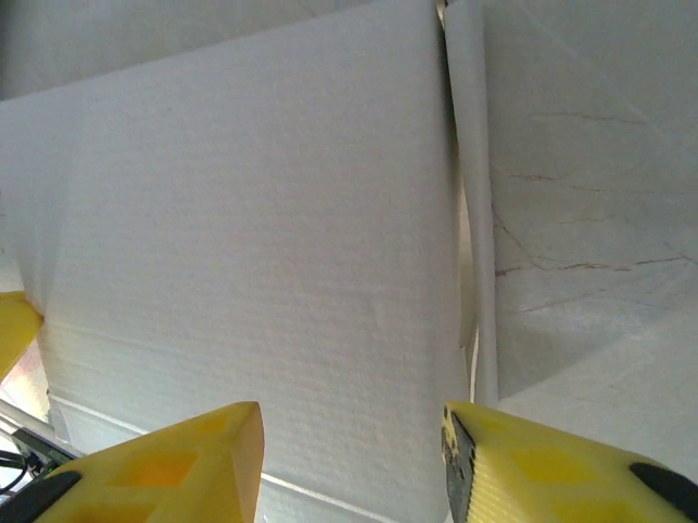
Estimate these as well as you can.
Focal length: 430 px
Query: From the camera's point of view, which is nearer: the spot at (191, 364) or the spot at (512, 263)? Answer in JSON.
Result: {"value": "spot at (512, 263)"}
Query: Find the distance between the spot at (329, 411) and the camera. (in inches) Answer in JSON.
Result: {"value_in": 6.6}
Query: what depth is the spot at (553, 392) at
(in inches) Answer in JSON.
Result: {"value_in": 5.6}
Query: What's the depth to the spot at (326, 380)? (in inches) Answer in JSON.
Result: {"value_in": 6.5}
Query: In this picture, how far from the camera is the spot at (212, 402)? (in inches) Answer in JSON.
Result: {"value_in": 7.4}
